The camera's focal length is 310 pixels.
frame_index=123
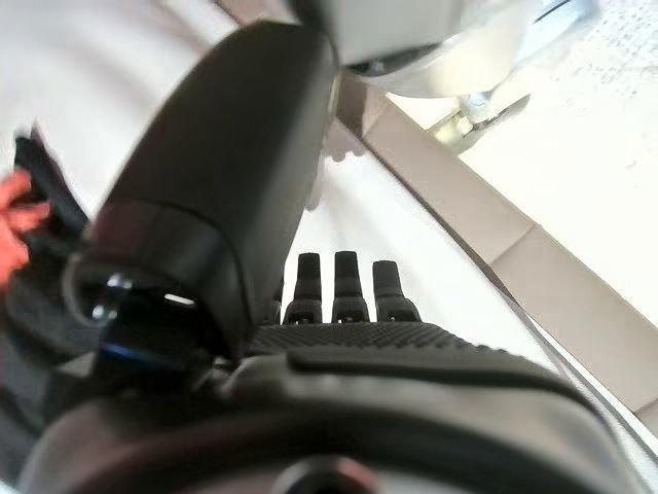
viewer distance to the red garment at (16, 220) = 0.323 m
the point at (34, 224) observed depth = 0.326 m
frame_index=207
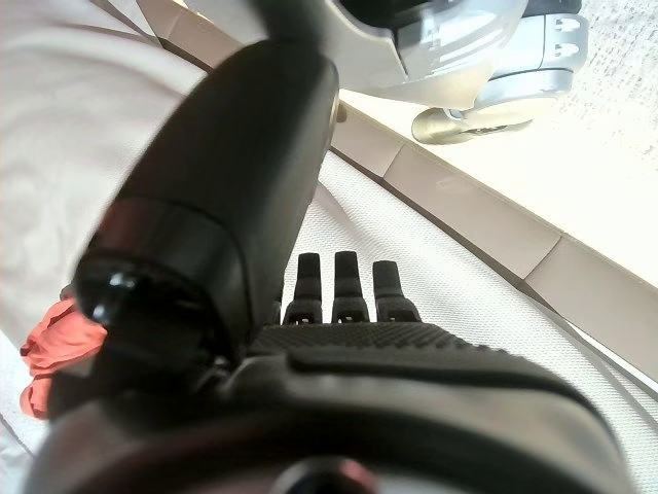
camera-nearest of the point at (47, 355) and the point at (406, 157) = the point at (47, 355)
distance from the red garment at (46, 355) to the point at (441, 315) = 0.464 m
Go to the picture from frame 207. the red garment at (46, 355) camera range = 0.369 m
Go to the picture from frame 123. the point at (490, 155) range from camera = 0.560 m
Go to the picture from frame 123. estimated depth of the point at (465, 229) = 0.423 m
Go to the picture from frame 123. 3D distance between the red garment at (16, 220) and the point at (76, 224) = 0.059 m
